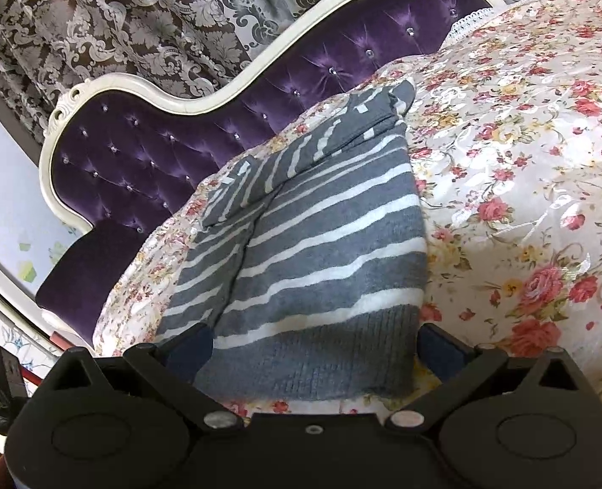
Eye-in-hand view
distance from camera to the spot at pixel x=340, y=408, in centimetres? 14.1 centimetres
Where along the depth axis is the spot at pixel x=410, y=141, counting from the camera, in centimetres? 28.6 centimetres
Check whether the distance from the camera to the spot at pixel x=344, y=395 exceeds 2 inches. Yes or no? yes
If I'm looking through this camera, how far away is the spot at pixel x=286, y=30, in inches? 22.6 inches
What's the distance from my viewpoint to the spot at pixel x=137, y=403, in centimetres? 5.6 centimetres
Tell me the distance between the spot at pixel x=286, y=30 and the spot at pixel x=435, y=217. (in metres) 0.594 metres
